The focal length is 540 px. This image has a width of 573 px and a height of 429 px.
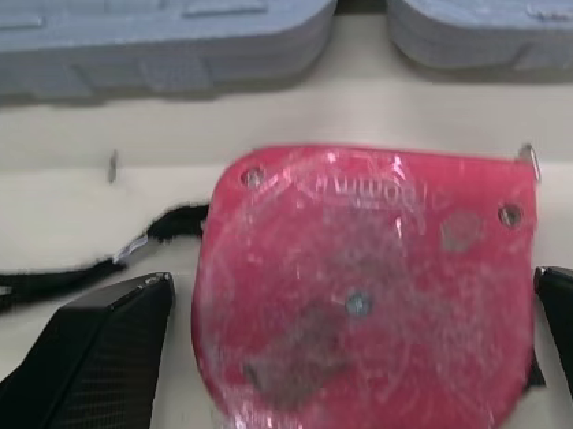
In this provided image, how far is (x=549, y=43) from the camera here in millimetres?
100

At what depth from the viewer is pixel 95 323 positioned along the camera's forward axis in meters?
0.073

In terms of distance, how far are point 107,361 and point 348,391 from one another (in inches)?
1.38

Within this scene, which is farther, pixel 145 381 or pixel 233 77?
pixel 233 77

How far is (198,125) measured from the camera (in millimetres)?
115

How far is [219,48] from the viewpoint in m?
0.101

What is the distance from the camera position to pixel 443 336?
8.3 centimetres

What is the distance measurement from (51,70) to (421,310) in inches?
3.27

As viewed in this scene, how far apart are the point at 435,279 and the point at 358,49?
57 mm

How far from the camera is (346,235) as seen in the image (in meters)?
0.087

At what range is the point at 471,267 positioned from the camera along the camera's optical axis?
87mm

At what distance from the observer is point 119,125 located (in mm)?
117

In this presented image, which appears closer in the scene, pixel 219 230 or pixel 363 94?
pixel 219 230

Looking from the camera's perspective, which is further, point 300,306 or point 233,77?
point 233,77

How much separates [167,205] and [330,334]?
0.045m

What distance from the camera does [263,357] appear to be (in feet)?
0.276

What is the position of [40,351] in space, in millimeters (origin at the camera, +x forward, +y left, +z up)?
(67, 31, -17)

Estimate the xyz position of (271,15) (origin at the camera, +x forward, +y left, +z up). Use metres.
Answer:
(0.099, 0.003, 0.036)

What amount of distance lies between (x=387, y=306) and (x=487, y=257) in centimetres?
1.9

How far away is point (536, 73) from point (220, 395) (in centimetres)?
9.2

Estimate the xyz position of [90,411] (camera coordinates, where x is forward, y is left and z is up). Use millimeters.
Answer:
(66, 24, -24)
